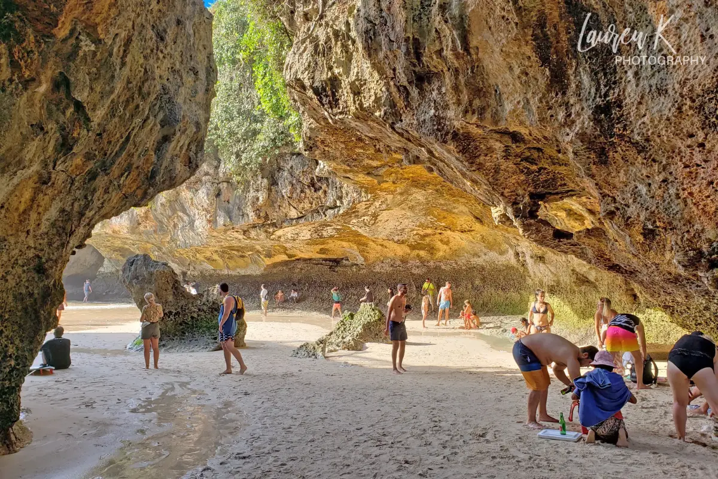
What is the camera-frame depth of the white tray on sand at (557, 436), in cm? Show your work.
Edges: (537, 432), (582, 437)
True span parallel to the image plane ≈ 35.0 cm
Span in pixels = sqrt((582 - 537)^2 + (437 - 432)^2) = 45 px
Focal length ≈ 500 px
Depth = focal length * true span / span in pixels = 500 * 35.0 / 45 = 388.9 cm
